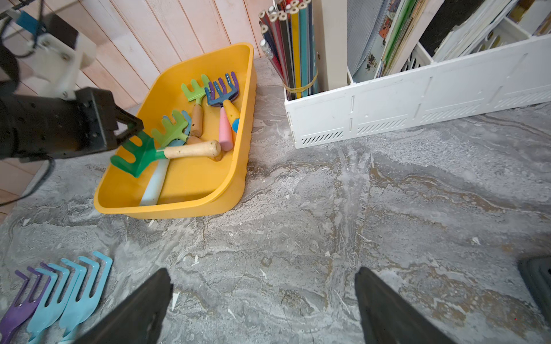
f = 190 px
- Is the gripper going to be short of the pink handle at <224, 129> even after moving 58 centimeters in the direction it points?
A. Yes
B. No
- B
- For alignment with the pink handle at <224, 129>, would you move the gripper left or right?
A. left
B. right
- A
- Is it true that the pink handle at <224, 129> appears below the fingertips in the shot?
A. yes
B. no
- B
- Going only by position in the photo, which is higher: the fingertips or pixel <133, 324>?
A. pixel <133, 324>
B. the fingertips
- B
